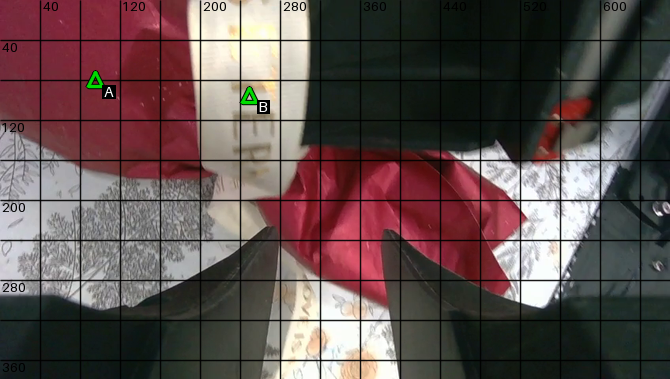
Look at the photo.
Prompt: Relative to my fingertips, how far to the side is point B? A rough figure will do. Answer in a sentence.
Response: I'd say 18 millimeters left.

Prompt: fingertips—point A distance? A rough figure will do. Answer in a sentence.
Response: That's about 127 millimeters.

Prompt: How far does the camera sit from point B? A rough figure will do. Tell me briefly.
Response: Depth: 78 millimeters.

